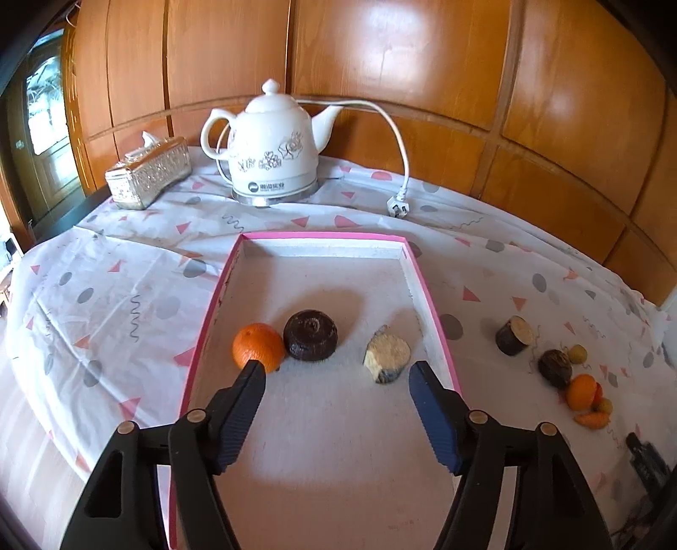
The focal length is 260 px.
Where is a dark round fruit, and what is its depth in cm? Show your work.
Pixel: (311, 336)
Edges: (283, 335), (337, 335)
Apparent size = 337 - 283 = 54 px
Actual size ≈ 4.1 cm
Distance from the camera = focal length × actual size / apparent size = 260 × 4.1 / 54 = 19.7 cm
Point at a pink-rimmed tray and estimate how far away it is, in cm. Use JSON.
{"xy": [337, 465], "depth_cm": 14.6}
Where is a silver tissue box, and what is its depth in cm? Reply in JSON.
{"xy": [149, 169], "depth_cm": 35.4}
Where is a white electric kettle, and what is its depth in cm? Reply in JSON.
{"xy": [276, 142], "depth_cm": 31.0}
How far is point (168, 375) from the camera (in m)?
0.179
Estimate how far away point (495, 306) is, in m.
0.266
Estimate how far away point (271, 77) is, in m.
0.363
